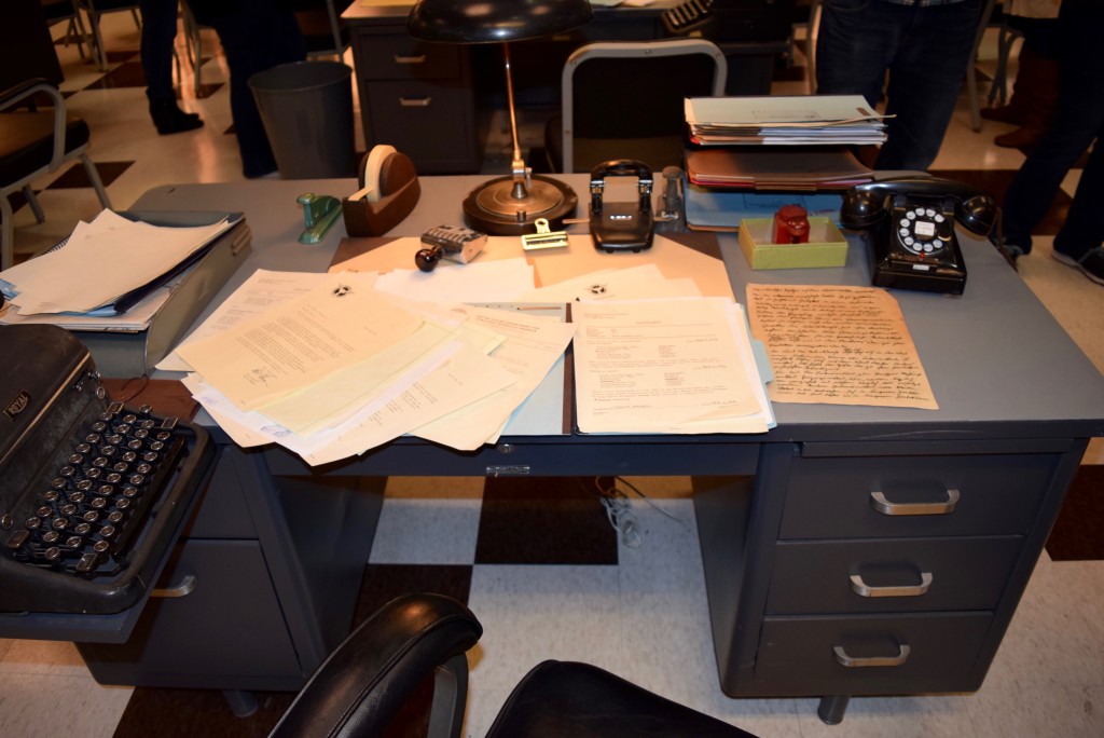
Guess how far the wooden tape dispenser @ 381,192 is from the lens. Use a full sentence.
The depth at the wooden tape dispenser @ 381,192 is 1.80 m.
Tell me how far into the scene the spot at pixel 414,503 sits, measured from the camera. Use a full sentence.
The distance between the lens and the spot at pixel 414,503 is 2.24 m.
Would you say the metal wastebasket or the telephone handset @ 918,229 is farther from the camera? Use a full sentence.
Between the metal wastebasket and the telephone handset @ 918,229, the greater distance from the camera belongs to the metal wastebasket.
distance from camera to the handwritten letter? Use a full sentence.
The camera is separated from the handwritten letter by 1.50 m.
Work out how far the telephone handset @ 918,229 is from the wooden tape dispenser @ 381,192. Use a full sentence.
Taking depth into account, the telephone handset @ 918,229 and the wooden tape dispenser @ 381,192 are 0.81 m apart.
The spot at pixel 1003,547 and the spot at pixel 378,538: which of them is farther from the lens? Use a full sentence.
In this photo, of the spot at pixel 1003,547 and the spot at pixel 378,538, the more distant one is the spot at pixel 378,538.
